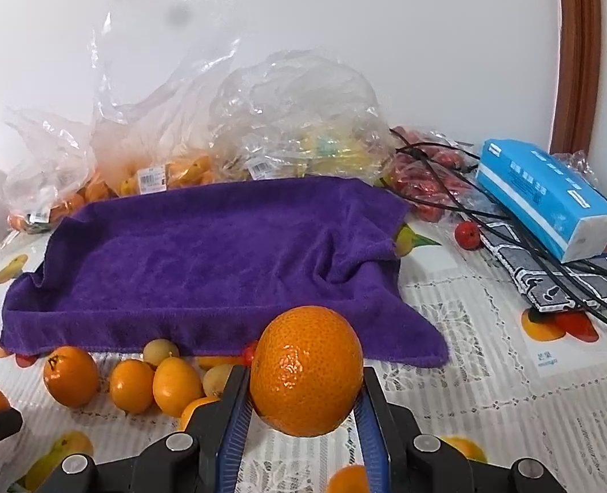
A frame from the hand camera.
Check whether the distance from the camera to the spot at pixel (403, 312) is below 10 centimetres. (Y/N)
N
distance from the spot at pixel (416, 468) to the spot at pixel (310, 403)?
~3.5 centimetres
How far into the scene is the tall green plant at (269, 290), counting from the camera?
I can't see the tall green plant here.
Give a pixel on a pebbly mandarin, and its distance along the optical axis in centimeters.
(306, 370), 9.3 centimetres
